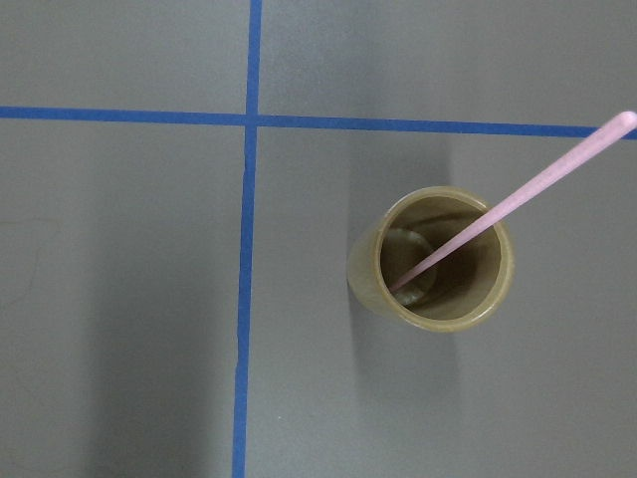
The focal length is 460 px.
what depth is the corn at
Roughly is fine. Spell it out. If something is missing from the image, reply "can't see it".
can't see it
Point to the glossy round tan cup. If something is missing from the image, reply "can't see it".
[438, 323]
I want to know how far the spot at pixel [524, 139] is from the spot at pixel [165, 318]. Roughly is fine. Spell it out.
thirty-three centimetres
